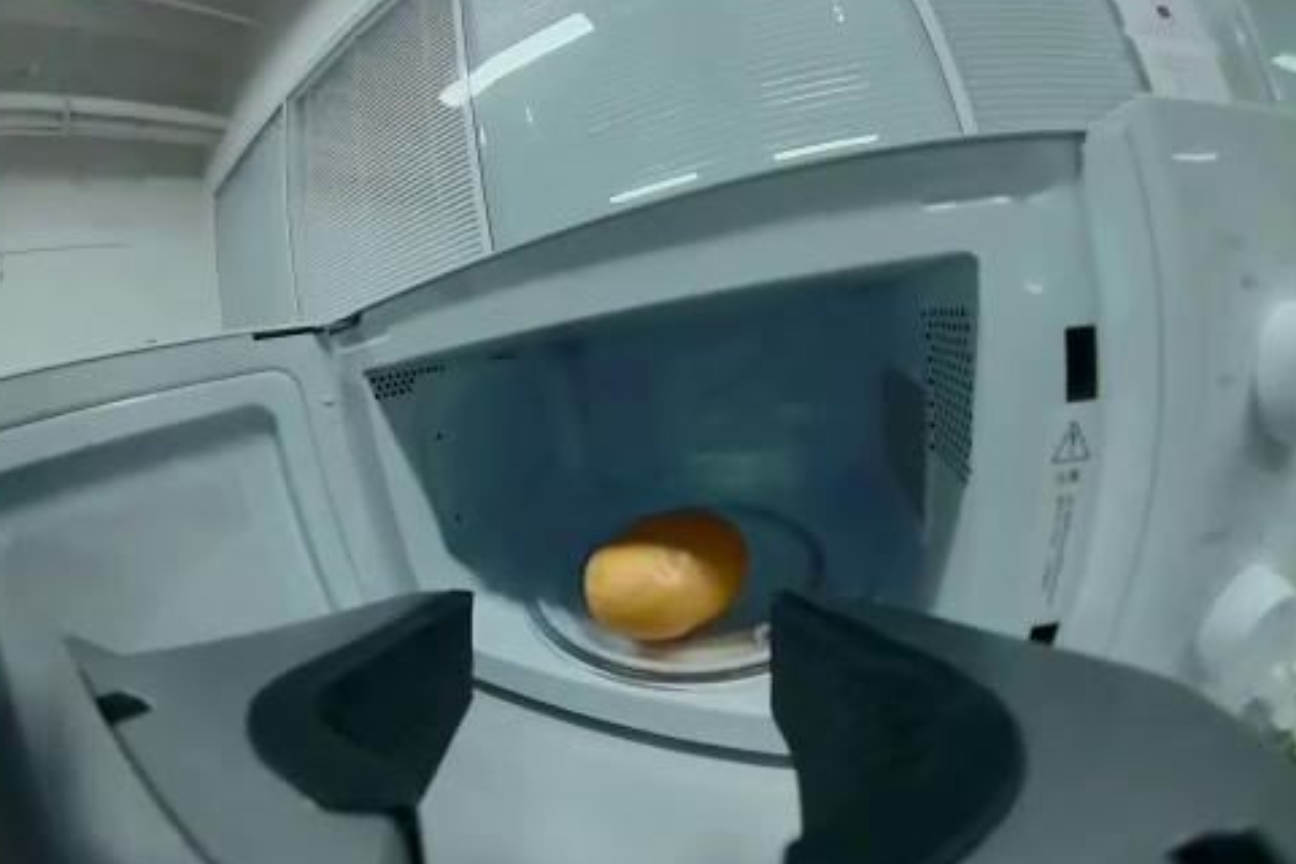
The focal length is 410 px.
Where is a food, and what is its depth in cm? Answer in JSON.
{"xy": [665, 576], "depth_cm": 18.4}
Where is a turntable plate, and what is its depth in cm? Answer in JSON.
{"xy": [700, 654], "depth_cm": 18.6}
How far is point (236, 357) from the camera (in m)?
0.159
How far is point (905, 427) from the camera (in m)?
0.202
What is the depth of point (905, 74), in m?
0.538
